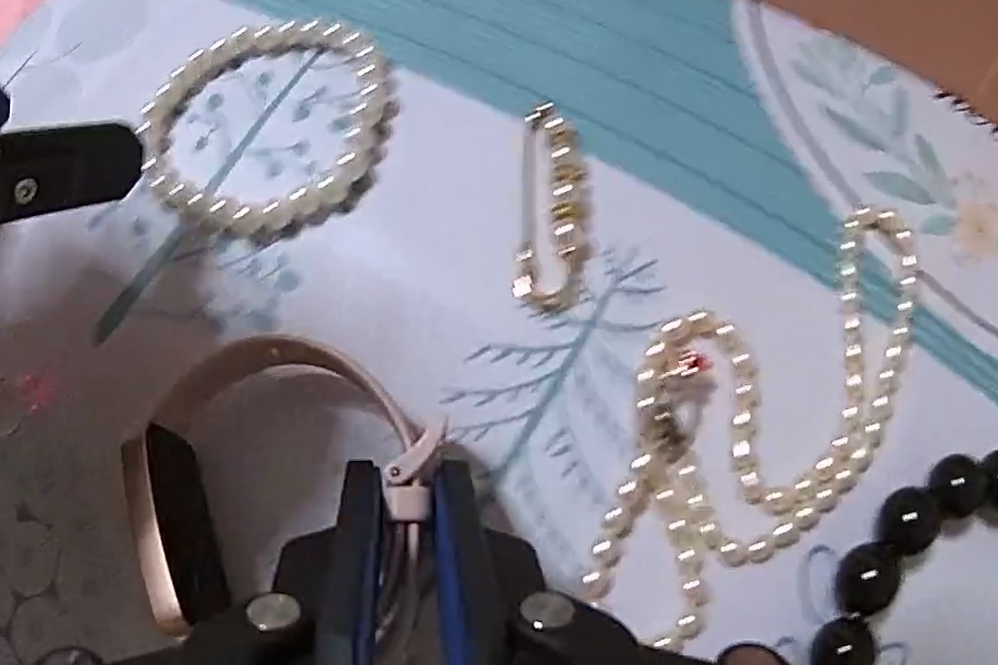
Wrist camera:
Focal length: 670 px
(1) If this photo were flipped vertically, top to bottom, would the pink watch strap at (x=282, y=357) be on the right or left side of the pearl pin at (x=557, y=198)?
Solution: left
(2) Trimming the image from the bottom edge upward, which of the pink watch strap at (x=282, y=357) or the pearl pin at (x=557, y=198) stays visible longer?
Solution: the pearl pin
(3) A vertical partition drawn in the image halfway between the pink watch strap at (x=282, y=357) and the pearl pin at (x=557, y=198) splits the picture in two. Which part holds the pearl pin at (x=557, y=198): left or right?
Solution: right
